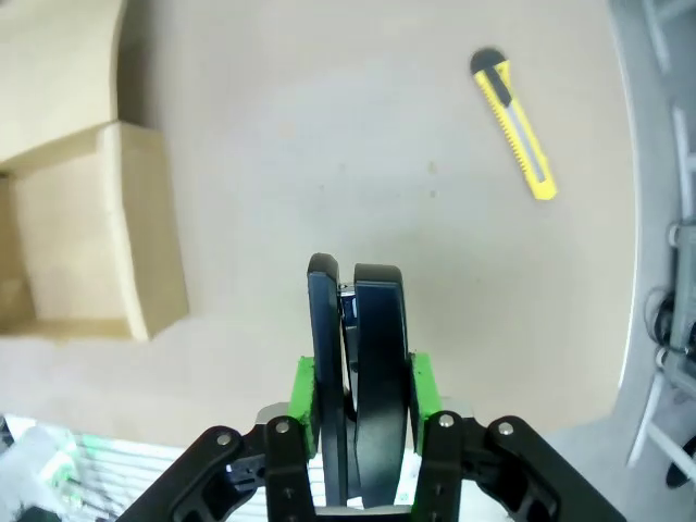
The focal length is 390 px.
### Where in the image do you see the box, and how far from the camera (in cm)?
(76,218), 35.7 cm

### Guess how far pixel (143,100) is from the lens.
The estimated depth of pixel (143,100) from the camera is 32.9 cm.

